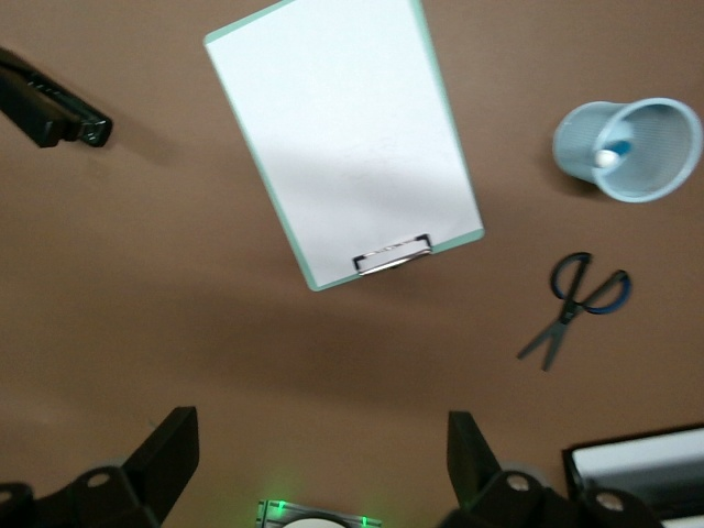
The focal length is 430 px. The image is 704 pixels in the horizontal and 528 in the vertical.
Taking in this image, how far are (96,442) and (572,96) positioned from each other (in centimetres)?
79.0

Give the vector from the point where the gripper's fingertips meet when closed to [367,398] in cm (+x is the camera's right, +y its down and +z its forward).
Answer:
(2.9, 12.4, 42.5)

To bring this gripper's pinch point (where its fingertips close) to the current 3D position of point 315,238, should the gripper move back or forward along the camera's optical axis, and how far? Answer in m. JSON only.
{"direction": "forward", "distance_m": 0.349}

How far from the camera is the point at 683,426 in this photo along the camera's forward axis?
57.5cm

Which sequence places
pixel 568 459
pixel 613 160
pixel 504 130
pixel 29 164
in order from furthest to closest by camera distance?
pixel 568 459 → pixel 29 164 → pixel 504 130 → pixel 613 160

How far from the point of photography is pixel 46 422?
63.1 cm

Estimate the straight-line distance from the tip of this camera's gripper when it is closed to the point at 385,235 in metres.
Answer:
0.359

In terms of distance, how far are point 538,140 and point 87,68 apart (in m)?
0.501

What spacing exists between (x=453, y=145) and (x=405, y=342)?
0.252 meters

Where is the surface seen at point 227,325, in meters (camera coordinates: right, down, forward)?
(-0.168, 0.078, 0.561)

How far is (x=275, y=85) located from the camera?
0.457 metres

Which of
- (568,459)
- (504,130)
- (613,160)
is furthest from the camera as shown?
(568,459)

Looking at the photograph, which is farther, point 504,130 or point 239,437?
point 239,437

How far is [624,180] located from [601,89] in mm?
100

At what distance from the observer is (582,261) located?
0.507m

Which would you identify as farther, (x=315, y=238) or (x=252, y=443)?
(x=252, y=443)

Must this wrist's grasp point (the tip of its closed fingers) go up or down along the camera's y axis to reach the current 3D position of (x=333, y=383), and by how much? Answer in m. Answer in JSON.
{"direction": "down", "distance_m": 0.101}

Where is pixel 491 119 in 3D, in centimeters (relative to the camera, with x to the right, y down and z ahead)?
(14.8, -15.9, 46.0)

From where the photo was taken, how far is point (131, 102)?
0.472m

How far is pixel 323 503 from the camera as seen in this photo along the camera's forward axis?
65.7 cm

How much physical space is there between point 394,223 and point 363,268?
0.219 feet

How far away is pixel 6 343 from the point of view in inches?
23.11

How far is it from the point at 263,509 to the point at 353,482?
0.156 m

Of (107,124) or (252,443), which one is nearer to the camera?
(107,124)

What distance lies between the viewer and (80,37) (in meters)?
0.452

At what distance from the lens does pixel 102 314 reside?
564 millimetres

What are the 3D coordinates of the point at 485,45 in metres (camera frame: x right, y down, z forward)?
(0.135, -0.228, 0.436)
